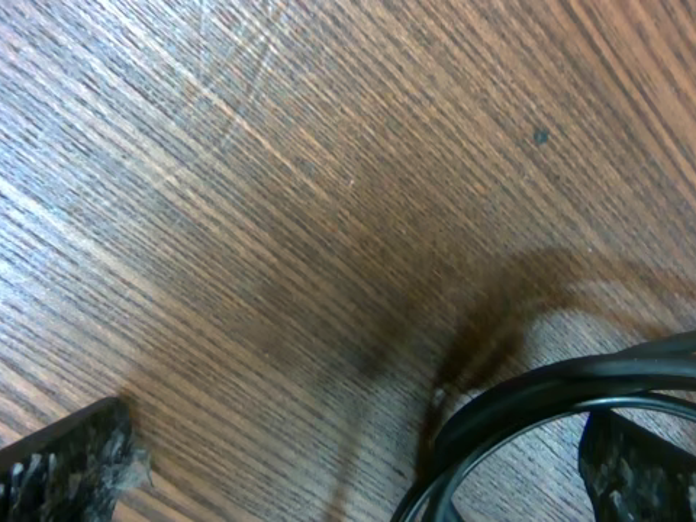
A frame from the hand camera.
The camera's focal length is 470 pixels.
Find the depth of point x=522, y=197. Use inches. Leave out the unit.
3.8

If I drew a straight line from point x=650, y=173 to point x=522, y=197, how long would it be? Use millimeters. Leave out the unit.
28

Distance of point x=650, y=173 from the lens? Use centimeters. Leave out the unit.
9.7

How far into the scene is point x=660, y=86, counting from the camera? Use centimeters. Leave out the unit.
9.2

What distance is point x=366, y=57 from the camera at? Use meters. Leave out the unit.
0.086

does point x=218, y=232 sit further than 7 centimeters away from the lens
yes

